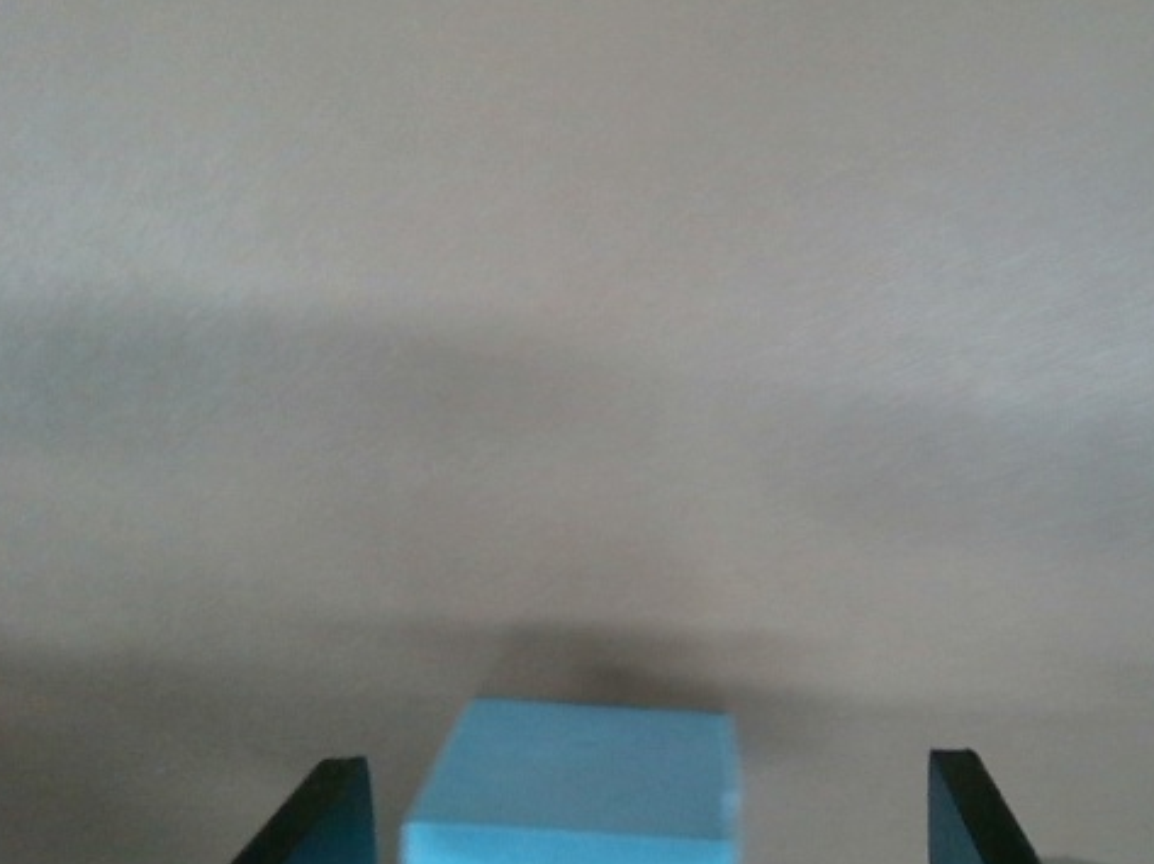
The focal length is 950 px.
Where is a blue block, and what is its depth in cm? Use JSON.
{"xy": [570, 855], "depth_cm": 15.6}
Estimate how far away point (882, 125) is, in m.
0.216
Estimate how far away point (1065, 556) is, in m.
0.225
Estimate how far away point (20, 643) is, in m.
0.211
